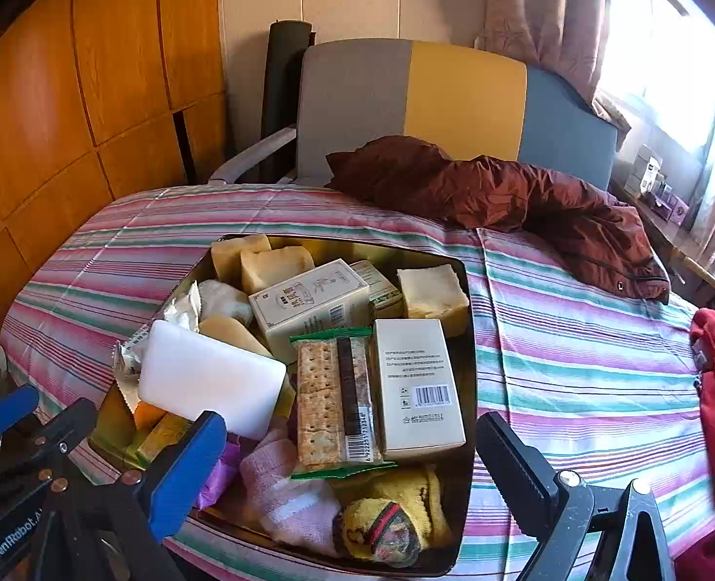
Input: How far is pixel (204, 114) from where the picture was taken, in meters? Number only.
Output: 1.018
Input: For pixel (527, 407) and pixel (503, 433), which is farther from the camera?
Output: pixel (527, 407)
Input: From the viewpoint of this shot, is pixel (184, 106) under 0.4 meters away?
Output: nope
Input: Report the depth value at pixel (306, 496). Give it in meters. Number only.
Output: 0.139
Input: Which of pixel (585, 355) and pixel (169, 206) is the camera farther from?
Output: pixel (169, 206)
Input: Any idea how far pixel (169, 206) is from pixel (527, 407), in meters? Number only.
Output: 0.676
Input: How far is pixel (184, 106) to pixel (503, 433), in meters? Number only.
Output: 1.367
